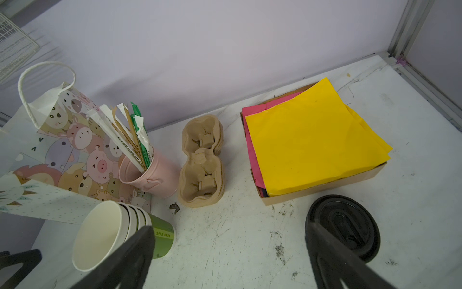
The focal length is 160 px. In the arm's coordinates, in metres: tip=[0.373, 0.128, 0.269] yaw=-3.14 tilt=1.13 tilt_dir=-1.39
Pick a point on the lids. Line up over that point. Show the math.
Lids: pixel (342, 227)
Spot straight below the gripper: (279, 255)
Gap right in the image ≈ 0.100 m
Gap up in the image ≈ 0.027 m
Image right, in the arm's axes = (cos(yaw), sin(yaw)) = (cos(-3.14), sin(-3.14)) = (-1.000, -0.002)
Image up, in the arm's axes = (-sin(yaw), cos(yaw)) = (0.002, -1.000)
Move = gap right · image right + gap up · image up = 0.100 · (-1.000, -0.002) + 0.027 · (0.002, -1.000) = (-0.100, -0.027) m
Target = tip + move = (0.373, 0.128) + (-0.100, -0.027) = (0.273, 0.101) m
Distance to move = √((-0.100)² + (-0.027)²) = 0.104 m
Lined up to begin with (within 0.02 m)? 0.104 ≥ 0.02, so no
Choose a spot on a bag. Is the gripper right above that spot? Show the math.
Bag: pixel (62, 150)
Spot straight below the gripper: (279, 255)
Gap right in the image ≈ -0.298 m
Gap up in the image ≈ 0.134 m
Image right, in the arm's axes = (cos(yaw), sin(yaw)) = (cos(-3.14), sin(-3.14)) = (-1.000, -0.002)
Image up, in the arm's axes = (-sin(yaw), cos(yaw)) = (0.002, -1.000)
Move = gap right · image right + gap up · image up = -0.298 · (-1.000, -0.002) + 0.134 · (0.002, -1.000) = (0.298, -0.133) m
Target = tip + move = (0.373, 0.128) + (0.298, -0.133) = (0.671, -0.005) m
Distance to move = √(0.298² + (-0.133)²) = 0.326 m
Lined up (within 0.02 m)? 0.326 ≥ 0.02, so no
